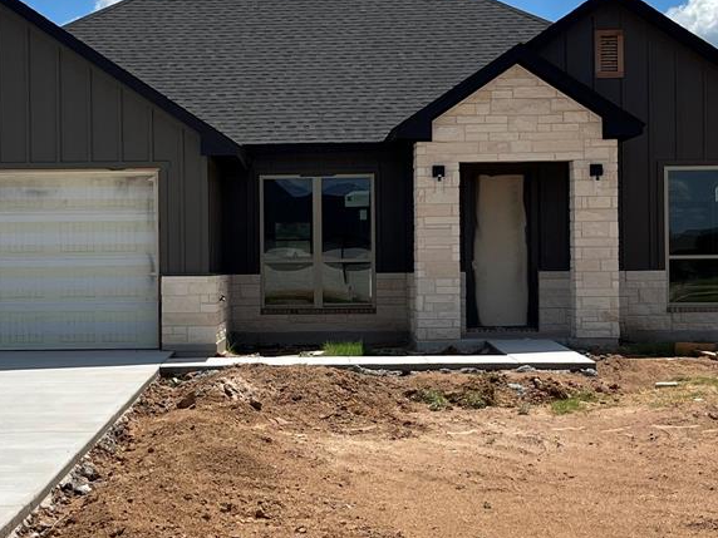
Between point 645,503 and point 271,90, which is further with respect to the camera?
point 271,90

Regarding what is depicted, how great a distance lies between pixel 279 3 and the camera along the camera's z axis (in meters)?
21.5

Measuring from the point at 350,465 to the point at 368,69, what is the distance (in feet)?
37.2

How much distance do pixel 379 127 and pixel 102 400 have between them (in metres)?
8.05

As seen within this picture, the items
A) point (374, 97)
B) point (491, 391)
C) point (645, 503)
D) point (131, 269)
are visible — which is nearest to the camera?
point (645, 503)

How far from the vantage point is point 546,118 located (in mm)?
16075

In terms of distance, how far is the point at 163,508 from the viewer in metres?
6.92

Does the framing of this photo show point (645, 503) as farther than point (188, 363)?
No

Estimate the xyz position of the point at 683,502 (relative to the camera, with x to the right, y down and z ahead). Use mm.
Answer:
(2192, 1582, 7837)

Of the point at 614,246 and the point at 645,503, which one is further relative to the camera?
the point at 614,246

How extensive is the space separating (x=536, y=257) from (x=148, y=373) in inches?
273

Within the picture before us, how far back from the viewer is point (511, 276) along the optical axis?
17738 millimetres

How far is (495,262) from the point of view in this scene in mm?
17718

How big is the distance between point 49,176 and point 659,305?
936 cm

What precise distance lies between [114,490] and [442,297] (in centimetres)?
909

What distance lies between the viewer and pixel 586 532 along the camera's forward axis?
22.8 ft

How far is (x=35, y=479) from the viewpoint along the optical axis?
7.23 meters

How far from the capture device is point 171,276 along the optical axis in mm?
15338

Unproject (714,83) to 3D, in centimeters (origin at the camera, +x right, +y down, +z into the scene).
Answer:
(545, -285, 1774)

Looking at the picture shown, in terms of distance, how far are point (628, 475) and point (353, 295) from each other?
9.24 m

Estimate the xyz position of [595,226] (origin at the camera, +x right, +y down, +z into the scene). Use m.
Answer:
(3.33, -0.61, 16.23)

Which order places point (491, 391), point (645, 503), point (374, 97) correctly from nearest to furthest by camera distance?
point (645, 503) < point (491, 391) < point (374, 97)

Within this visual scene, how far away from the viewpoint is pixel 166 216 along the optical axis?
15.3 meters
